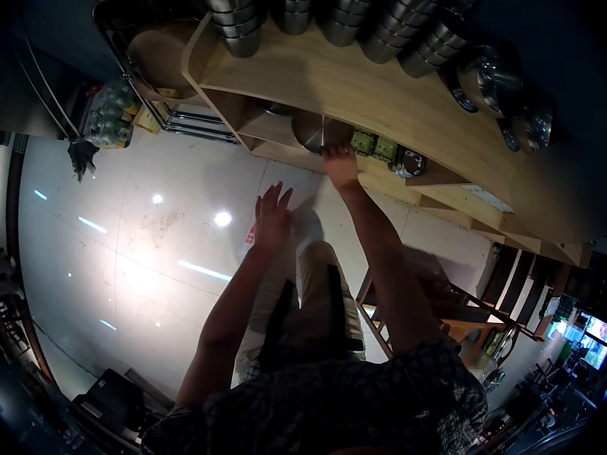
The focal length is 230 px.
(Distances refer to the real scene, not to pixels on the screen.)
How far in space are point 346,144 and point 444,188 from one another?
1.619 ft

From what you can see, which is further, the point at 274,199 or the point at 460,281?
the point at 460,281

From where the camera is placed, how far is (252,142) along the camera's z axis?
0.953m

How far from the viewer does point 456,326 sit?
2.058ft

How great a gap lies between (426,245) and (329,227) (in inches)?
24.03

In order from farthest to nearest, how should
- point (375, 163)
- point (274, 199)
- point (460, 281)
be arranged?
point (460, 281), point (375, 163), point (274, 199)

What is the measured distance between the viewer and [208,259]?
3.915 ft

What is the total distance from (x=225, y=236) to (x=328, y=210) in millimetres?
561

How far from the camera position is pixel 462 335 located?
0.646 m

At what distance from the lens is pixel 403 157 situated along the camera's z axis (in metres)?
0.623

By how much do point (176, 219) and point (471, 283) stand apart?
80.02 inches

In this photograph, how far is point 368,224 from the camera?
0.431 metres

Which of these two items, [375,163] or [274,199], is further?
[375,163]

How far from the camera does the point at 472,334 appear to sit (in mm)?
680

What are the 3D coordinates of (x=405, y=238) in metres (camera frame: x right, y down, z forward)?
(0.571, 0.067, 1.214)

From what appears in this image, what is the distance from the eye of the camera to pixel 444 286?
127.4cm

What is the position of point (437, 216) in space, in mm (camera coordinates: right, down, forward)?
(812, -61, 1236)

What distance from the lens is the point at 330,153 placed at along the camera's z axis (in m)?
0.548

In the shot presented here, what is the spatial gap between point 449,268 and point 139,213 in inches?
76.44

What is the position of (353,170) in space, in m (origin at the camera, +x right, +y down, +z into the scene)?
(0.116, -0.131, 0.521)

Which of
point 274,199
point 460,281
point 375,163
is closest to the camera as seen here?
point 274,199

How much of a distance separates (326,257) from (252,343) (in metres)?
0.363
